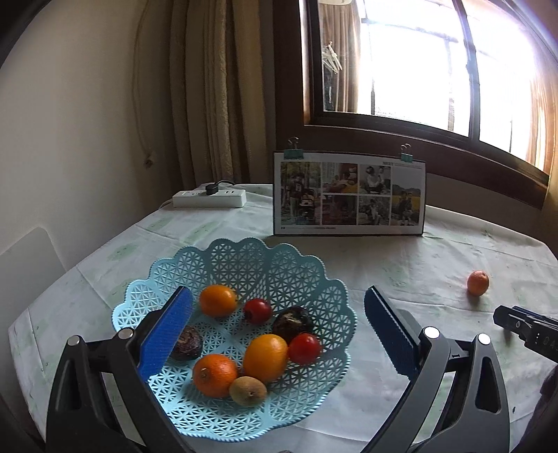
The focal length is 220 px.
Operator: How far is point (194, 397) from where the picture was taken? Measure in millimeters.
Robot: 125 mm or so.
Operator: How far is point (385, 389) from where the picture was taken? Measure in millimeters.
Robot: 132 mm or so.
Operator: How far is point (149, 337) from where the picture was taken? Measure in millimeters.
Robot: 65 mm or so.
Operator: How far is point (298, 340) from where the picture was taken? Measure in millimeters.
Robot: 153 mm or so.
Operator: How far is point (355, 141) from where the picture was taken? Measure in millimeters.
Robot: 686 mm or so.
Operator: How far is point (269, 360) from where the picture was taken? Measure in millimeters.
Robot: 142 mm or so.
